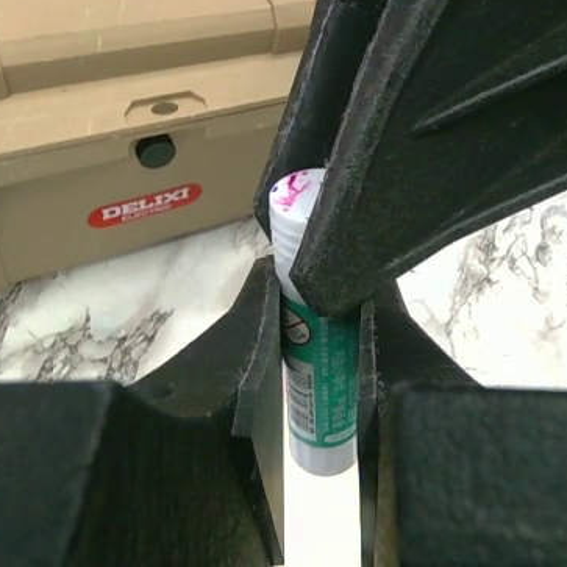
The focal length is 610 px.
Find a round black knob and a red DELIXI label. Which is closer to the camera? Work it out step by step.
Round black knob: pixel (156, 152), depth: about 36.8 cm
Red DELIXI label: pixel (114, 214), depth: about 41.2 cm
Compare the depths: 36.8 < 41.2
Answer: round black knob
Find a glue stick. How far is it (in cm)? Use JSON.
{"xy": [319, 344], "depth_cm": 12.8}
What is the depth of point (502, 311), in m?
0.529
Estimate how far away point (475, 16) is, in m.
0.104
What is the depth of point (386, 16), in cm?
10.2
